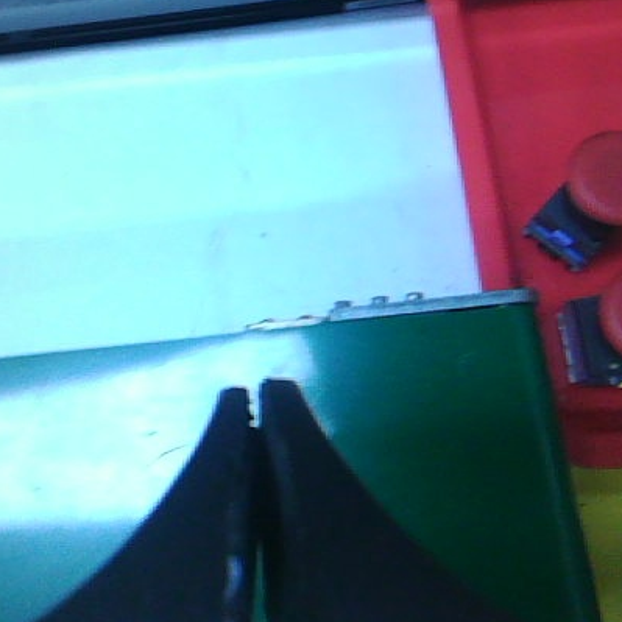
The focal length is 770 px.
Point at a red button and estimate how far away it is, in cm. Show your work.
Location: (621, 173)
Edges: (619, 131), (619, 225)
Apparent size = 225 - 131 = 94 px
Physical size ≈ 3.6 cm
Depth = focal length × physical size / apparent size = 770 × 3.6 / 94 = 29.5 cm
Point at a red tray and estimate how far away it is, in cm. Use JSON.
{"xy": [568, 45], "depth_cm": 38.9}
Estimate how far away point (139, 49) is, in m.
0.418
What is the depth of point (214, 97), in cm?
40.5
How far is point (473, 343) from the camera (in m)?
0.286
